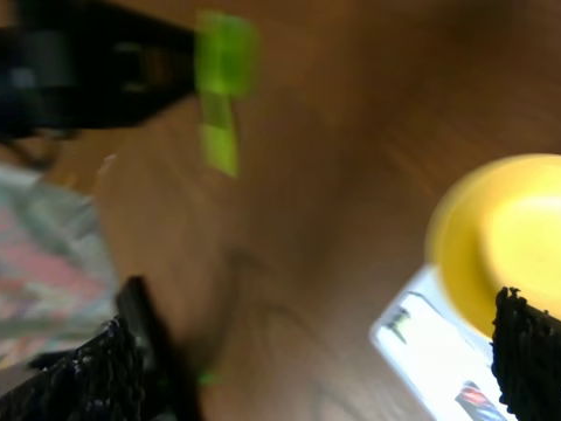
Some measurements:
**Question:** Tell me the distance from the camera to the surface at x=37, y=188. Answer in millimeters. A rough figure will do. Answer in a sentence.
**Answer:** The distance from the camera to the surface at x=37, y=188 is 853 mm.

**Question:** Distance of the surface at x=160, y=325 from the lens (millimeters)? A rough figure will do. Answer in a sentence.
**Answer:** In this image, the depth of the surface at x=160, y=325 is roughly 572 mm.

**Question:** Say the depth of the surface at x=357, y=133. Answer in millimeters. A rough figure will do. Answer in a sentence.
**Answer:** The estimated depth of the surface at x=357, y=133 from the camera is 427 mm.

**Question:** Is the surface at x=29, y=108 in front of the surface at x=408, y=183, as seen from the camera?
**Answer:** yes

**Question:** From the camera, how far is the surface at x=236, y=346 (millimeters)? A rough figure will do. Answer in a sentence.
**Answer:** The estimated depth of the surface at x=236, y=346 from the camera is 459 mm.

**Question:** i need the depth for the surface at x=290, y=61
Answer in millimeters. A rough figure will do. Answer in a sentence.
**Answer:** From where the picture was taken, the surface at x=290, y=61 is about 543 mm away.

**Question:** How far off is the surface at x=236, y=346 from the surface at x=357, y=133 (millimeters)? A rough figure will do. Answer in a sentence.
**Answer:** A string stretched from the surface at x=357, y=133 to the surface at x=236, y=346 would measure 288 mm.

